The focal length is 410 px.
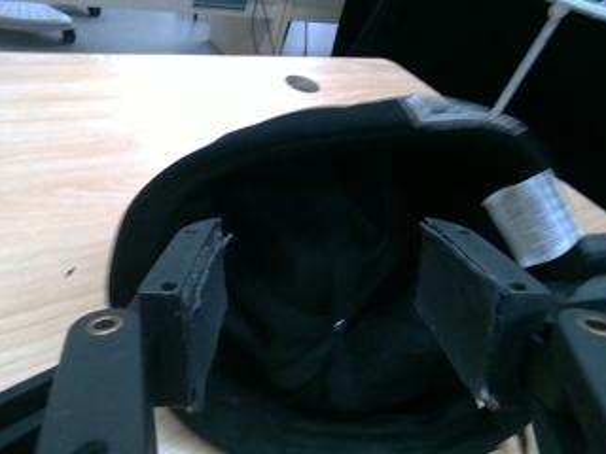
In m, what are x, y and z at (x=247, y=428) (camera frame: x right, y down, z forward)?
(-0.028, 0.101, 0.203)

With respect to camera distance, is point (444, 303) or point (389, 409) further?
point (389, 409)

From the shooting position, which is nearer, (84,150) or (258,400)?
(258,400)

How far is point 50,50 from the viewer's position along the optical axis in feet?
4.850

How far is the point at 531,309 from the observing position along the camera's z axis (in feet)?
0.239

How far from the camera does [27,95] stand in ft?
1.230

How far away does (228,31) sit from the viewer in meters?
1.814

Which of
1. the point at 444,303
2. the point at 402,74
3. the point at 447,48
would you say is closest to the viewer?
the point at 444,303

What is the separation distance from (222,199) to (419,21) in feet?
4.357

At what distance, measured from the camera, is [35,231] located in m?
0.267

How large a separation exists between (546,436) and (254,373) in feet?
0.527

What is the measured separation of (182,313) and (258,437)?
161 mm

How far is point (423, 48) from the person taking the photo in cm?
129.2

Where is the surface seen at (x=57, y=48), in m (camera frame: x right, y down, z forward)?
(-0.935, -0.682, 1.501)

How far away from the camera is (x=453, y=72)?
4.038 ft

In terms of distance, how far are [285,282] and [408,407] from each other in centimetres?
9.1

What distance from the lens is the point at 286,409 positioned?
0.683 feet
